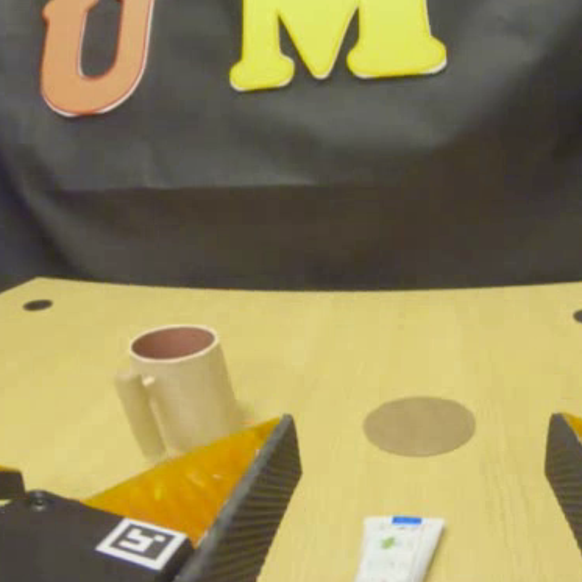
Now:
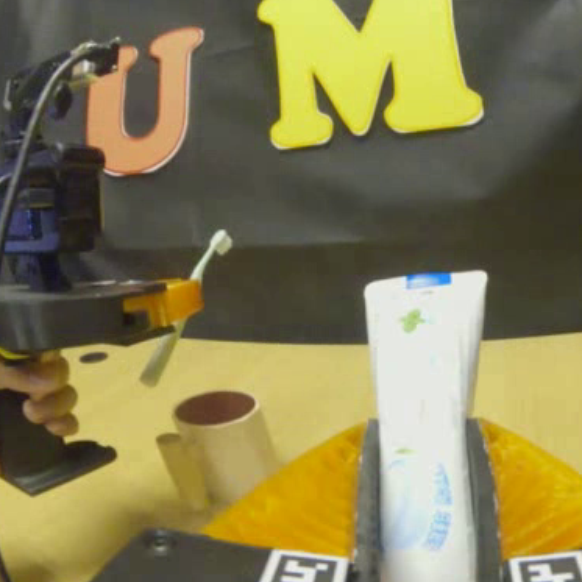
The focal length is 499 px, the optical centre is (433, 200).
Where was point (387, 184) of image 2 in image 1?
[345, 128]
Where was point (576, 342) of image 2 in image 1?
[528, 294]
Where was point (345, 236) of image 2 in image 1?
[299, 178]
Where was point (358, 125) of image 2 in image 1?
[319, 68]
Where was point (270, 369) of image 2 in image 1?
[220, 313]
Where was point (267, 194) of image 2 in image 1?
[222, 135]
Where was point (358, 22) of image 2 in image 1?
out of view
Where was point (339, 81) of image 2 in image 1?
[304, 25]
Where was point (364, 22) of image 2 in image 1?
out of view
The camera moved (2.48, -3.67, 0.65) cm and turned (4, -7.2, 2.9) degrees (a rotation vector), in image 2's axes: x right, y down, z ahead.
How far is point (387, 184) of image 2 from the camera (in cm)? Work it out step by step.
In image 1: (345, 128)
Lens distortion: too large to triangulate
Estimated depth ≈ 75.4 cm
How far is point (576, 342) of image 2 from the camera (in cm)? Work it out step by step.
In image 1: (528, 294)
Lens distortion: too large to triangulate
Estimated depth ≈ 64.2 cm
